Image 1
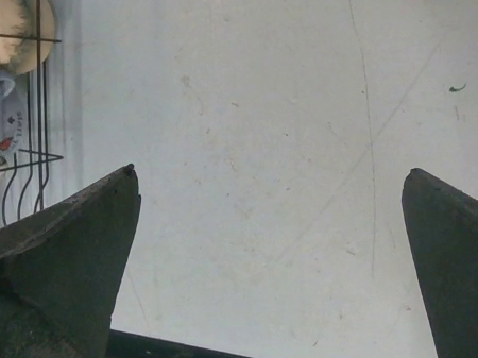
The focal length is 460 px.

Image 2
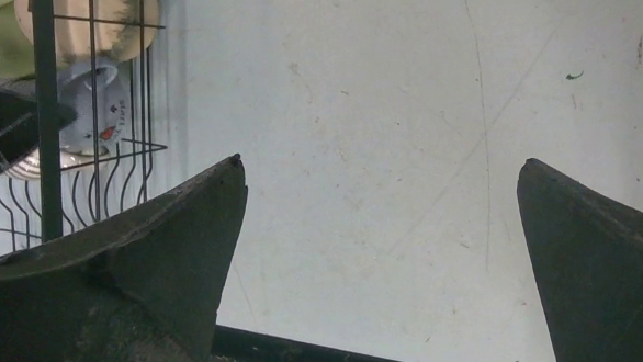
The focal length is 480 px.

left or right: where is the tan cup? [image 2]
left
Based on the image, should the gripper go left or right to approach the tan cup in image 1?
left
